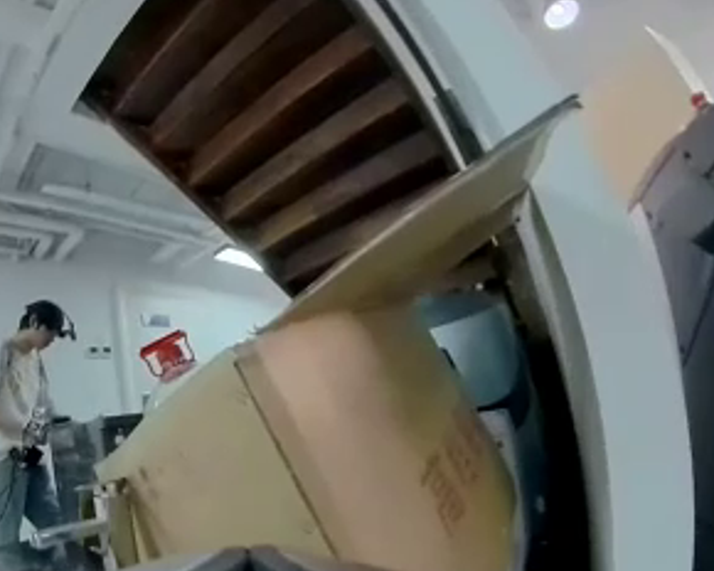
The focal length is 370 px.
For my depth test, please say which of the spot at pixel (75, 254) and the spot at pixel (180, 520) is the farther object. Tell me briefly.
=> It would be the spot at pixel (75, 254).
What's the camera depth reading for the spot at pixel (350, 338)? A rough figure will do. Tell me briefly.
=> 0.4 m, roughly.
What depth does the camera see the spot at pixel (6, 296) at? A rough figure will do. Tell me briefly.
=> Maybe 1.9 m.
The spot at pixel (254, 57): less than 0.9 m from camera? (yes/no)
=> no
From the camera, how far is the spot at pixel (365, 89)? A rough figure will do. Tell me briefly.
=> 1.7 m, roughly.
